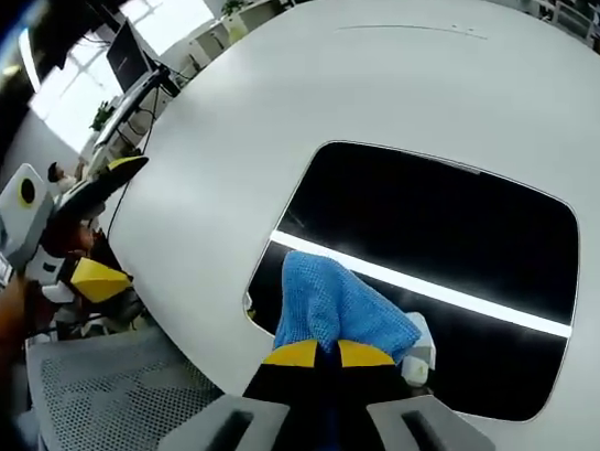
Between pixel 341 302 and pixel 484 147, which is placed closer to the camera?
pixel 341 302

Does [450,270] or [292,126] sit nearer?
[450,270]

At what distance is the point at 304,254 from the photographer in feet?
0.439

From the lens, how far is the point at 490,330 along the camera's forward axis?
0.091 meters

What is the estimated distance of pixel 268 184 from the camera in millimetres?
209

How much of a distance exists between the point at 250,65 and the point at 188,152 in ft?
0.806

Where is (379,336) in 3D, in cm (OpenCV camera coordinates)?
(3.8, 5.4, 9.9)

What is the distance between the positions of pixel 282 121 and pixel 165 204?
0.186 meters

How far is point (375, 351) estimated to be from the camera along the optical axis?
0.281ft

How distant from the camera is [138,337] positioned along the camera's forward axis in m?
0.175

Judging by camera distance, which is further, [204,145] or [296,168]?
[204,145]

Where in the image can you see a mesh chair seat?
(115, 410)

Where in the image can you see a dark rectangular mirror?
(434,234)

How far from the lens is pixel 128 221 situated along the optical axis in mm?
322

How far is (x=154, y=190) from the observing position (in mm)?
312

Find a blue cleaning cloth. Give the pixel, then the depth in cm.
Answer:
(329, 305), 11.2 cm

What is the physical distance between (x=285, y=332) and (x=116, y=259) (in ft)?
1.173

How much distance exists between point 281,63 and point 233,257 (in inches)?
13.74

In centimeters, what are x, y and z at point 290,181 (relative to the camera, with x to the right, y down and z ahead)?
(-0.9, -3.9, 20.0)

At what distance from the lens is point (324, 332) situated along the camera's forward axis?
0.343ft
